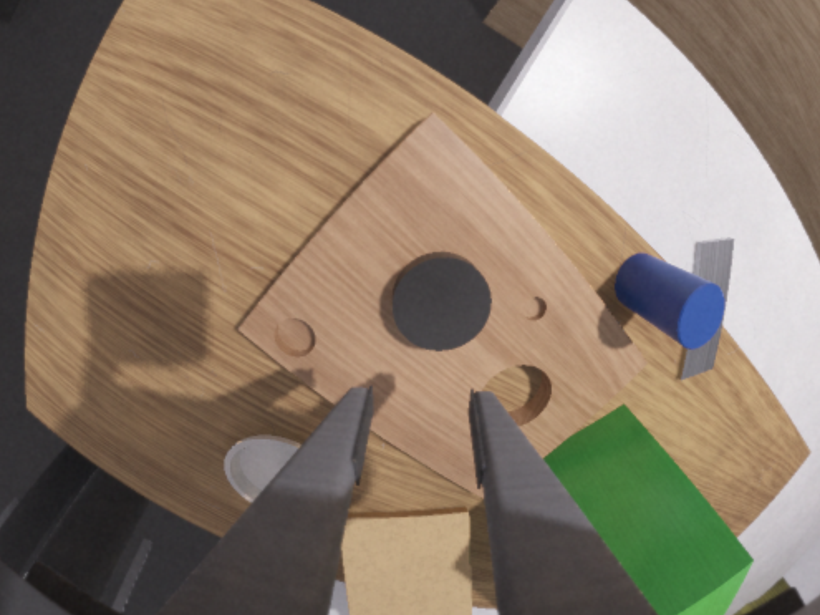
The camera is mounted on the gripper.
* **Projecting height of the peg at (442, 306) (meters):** 0.008
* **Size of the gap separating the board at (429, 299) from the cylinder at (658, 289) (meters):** 0.008
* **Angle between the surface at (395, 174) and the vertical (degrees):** 90
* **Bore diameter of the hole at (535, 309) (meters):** 0.009
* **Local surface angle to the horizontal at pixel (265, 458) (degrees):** 0
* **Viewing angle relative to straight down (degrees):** 22
